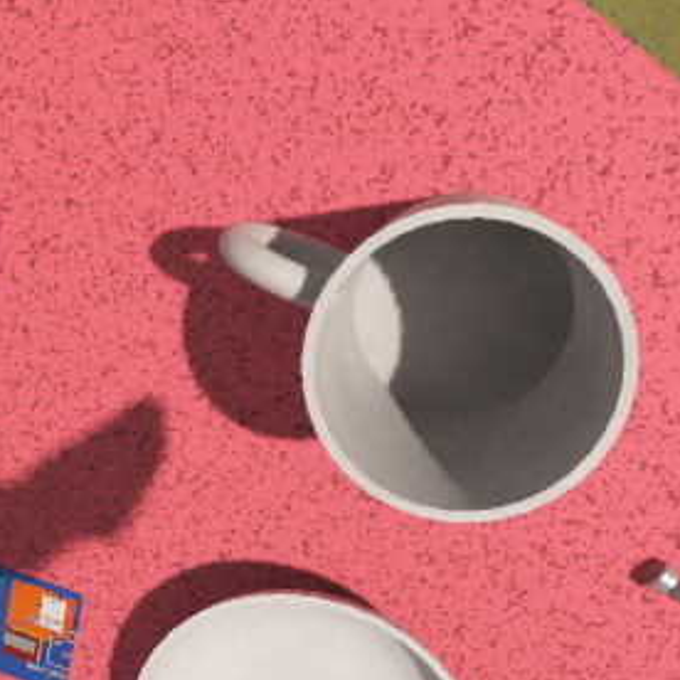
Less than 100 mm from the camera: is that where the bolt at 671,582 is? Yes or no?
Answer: no
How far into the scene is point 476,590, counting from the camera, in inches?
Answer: It's roughly 12.8 in from the lens.
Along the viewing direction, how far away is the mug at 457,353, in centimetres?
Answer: The camera is 30.7 cm from the mug at 457,353.
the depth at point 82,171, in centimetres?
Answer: 31.5 cm or so.
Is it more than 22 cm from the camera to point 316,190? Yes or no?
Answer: yes
